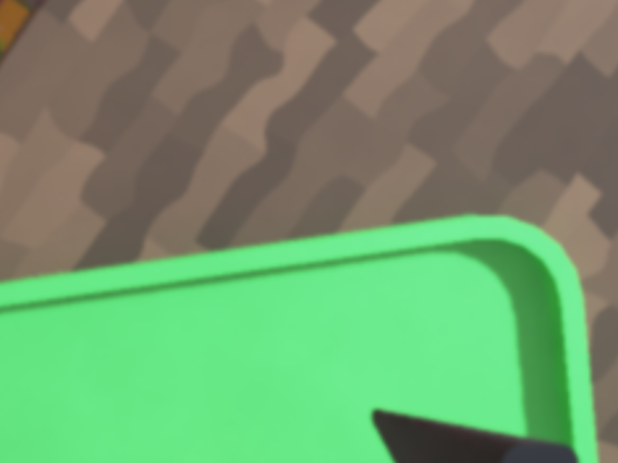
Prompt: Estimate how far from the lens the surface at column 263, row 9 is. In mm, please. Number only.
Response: 272

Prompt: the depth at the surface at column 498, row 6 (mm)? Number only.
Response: 290

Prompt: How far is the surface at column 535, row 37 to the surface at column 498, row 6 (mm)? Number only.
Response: 19

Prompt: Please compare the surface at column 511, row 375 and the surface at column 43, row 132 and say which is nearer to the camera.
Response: surface at column 43, row 132

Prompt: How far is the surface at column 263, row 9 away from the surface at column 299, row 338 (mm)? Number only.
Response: 130

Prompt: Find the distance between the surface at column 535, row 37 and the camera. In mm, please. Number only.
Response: 293

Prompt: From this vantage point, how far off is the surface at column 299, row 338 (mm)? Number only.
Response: 279

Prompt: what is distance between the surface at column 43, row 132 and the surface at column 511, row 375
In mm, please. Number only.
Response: 211

